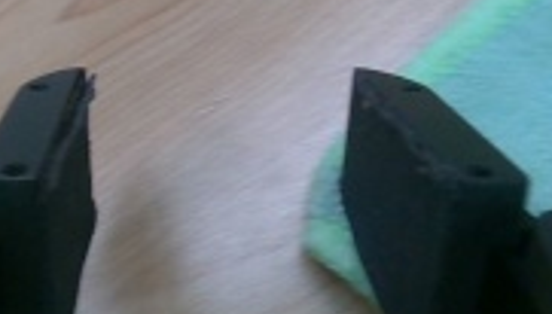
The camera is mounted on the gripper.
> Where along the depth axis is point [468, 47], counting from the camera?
Close to 0.130 metres.
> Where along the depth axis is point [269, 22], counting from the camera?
Close to 0.133 metres.
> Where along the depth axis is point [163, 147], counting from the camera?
Close to 0.125 metres.
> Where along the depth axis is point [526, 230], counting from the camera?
Close to 0.079 metres.
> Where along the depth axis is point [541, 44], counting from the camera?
Close to 0.130 metres.
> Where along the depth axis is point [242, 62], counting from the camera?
Close to 0.130 metres.
